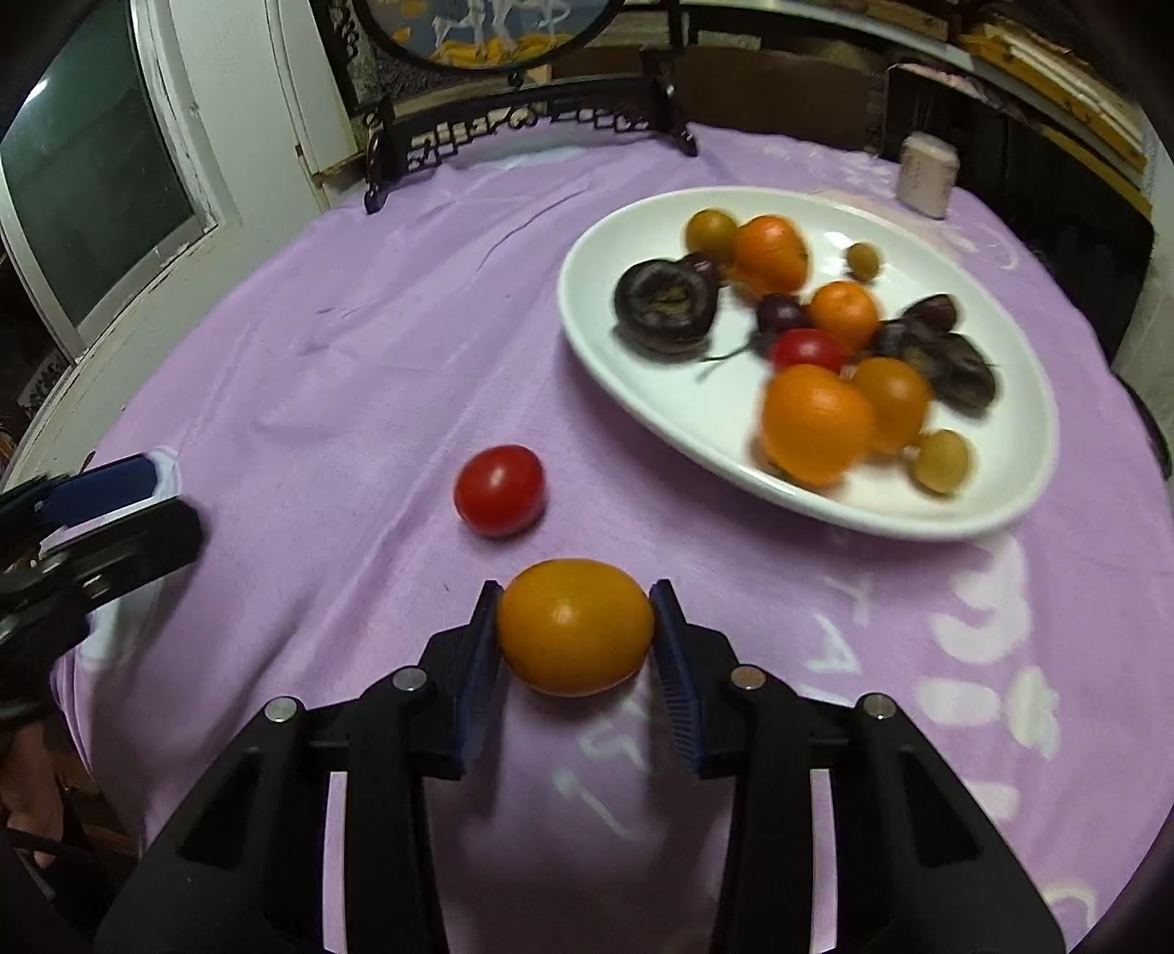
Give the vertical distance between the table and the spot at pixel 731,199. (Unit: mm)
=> 30 mm.
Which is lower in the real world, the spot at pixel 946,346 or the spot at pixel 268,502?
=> The spot at pixel 268,502.
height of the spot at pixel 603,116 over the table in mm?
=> 36 mm.
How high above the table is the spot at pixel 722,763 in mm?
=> 54 mm.
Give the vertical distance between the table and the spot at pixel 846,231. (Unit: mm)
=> 24 mm.
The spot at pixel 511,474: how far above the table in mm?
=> 22 mm.
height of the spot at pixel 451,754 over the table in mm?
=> 59 mm.
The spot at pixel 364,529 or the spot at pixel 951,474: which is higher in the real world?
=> The spot at pixel 951,474.
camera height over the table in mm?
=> 136 mm.
